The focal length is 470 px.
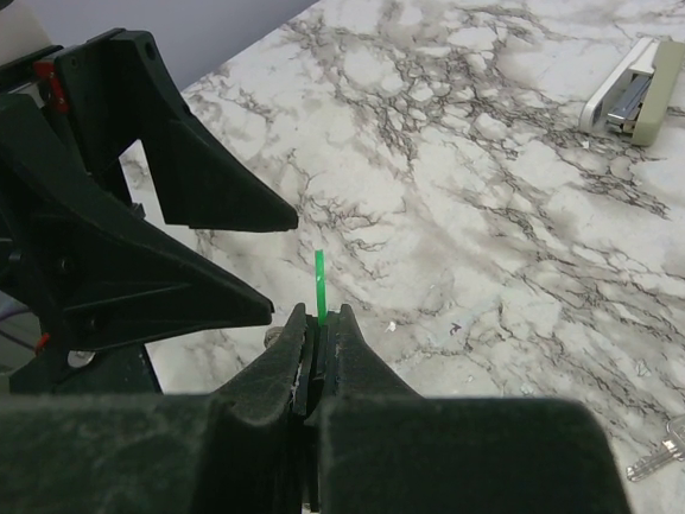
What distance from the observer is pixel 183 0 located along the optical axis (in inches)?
24.53

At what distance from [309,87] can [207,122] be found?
0.135 m

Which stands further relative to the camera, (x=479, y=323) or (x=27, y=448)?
(x=479, y=323)

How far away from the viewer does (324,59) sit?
1.883 feet

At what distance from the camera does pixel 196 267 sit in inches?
7.06

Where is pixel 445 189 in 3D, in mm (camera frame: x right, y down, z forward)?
(89, -59, 401)

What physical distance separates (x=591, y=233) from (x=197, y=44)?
0.586 metres

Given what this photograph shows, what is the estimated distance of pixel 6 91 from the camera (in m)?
0.167

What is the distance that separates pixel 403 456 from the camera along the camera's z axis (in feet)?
0.099

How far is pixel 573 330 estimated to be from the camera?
0.990 ft

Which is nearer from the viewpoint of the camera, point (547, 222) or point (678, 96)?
point (547, 222)

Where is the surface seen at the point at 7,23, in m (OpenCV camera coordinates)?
(-0.124, -0.086, 0.171)

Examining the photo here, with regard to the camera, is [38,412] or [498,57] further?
[498,57]

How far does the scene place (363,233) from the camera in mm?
402

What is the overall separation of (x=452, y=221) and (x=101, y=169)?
0.263 metres

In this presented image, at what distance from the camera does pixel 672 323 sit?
11.24 inches

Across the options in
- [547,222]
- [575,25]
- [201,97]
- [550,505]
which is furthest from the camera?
[201,97]

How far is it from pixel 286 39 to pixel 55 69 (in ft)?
1.665

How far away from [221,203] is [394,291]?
162 mm

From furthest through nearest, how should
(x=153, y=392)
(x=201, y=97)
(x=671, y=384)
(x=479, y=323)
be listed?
1. (x=201, y=97)
2. (x=153, y=392)
3. (x=479, y=323)
4. (x=671, y=384)

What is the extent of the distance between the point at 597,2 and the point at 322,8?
0.352m

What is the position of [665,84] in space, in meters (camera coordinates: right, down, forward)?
(0.253, -0.135, 0.356)

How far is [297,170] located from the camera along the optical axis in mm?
474
